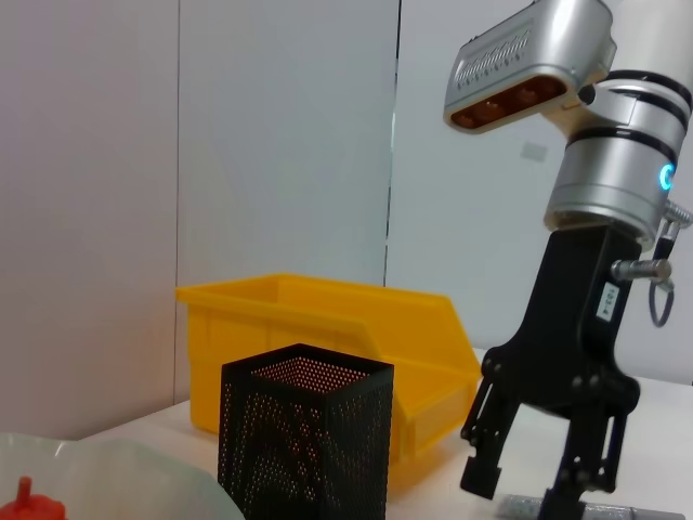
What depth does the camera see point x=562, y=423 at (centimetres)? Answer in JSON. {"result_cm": 62.2}
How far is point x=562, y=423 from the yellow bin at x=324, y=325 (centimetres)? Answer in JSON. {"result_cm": 29.0}
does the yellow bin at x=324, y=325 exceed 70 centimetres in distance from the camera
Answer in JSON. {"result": false}
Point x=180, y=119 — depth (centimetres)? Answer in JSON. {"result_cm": 60.7}
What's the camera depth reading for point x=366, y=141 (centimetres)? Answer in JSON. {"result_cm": 89.2}
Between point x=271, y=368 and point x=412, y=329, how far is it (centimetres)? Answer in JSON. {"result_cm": 20.0}
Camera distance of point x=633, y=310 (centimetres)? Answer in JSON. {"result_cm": 81.3}
